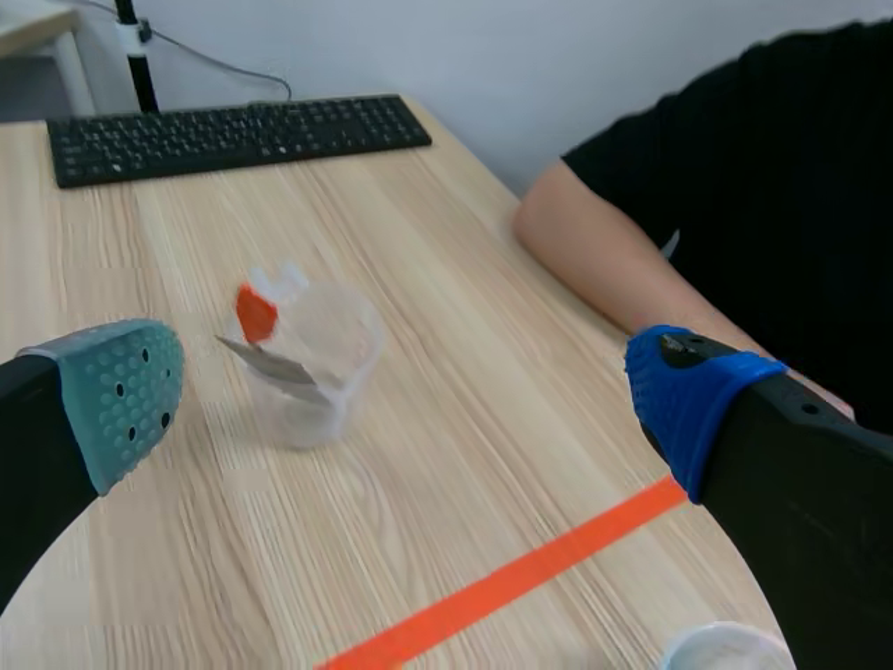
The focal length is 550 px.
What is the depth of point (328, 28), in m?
0.752
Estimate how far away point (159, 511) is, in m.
0.337
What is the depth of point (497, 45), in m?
0.724
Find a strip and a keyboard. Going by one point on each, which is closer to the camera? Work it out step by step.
Strip: at (438, 621), depth ≈ 31.8 cm
Keyboard: at (122, 147), depth ≈ 57.0 cm
Depths: 31.8 < 57.0
Closer: strip
